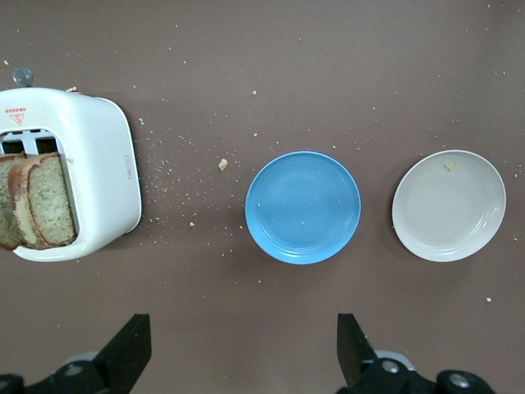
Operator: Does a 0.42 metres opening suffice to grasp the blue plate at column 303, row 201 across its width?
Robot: Yes
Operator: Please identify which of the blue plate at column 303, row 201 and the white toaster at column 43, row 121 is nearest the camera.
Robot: The white toaster
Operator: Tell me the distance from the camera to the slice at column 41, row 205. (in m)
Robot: Roughly 0.353 metres
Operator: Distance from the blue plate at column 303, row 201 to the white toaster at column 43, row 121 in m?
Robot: Roughly 0.392 metres
